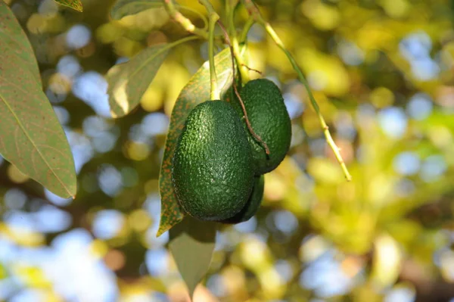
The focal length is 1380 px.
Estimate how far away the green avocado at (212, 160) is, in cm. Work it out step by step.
Edges: (212, 99), (212, 220)
Real span ≈ 9.5 cm
Apparent span = 220 - 99 = 121 px
Distance = focal length × real span / apparent span = 1380 × 9.5 / 121 = 108.3 cm
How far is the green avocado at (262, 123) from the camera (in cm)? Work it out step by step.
Edges: (249, 80), (278, 165)
Real span ≈ 7.4 cm
Apparent span = √((278 - 249)² + (165 - 80)²) = 90 px
Distance = focal length × real span / apparent span = 1380 × 7.4 / 90 = 113.5 cm
